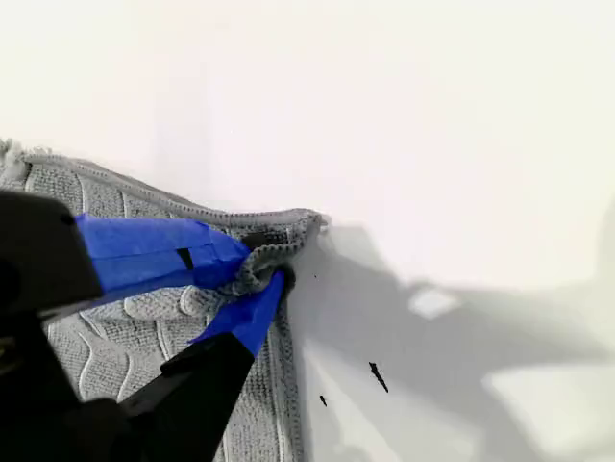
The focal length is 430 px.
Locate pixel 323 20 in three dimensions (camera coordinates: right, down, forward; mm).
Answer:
(4, -68, 142)

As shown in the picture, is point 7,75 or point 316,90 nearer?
point 316,90

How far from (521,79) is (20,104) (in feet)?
0.641

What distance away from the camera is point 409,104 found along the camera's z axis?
136mm

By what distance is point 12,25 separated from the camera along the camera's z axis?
0.184m

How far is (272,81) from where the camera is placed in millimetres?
149

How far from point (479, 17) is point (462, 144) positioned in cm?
3.6

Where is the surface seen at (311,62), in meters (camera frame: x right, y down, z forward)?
(0.000, -0.056, 0.144)

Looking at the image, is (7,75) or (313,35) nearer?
(313,35)

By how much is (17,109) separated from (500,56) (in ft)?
0.627

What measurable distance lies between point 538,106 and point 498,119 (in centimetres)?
1.1

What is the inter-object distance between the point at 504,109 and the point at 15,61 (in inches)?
7.69

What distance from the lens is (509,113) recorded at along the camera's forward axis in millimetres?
128

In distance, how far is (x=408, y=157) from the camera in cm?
13.8

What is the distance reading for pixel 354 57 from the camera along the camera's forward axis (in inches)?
5.51

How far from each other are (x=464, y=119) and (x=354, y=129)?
3.4 cm

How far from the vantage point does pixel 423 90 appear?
5.29 inches

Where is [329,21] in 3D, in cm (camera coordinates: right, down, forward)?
(0.6, -6.7, 14.1)

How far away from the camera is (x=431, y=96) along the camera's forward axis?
13.4 centimetres

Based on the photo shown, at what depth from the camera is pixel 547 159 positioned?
0.126 meters

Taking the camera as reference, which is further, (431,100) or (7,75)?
(7,75)
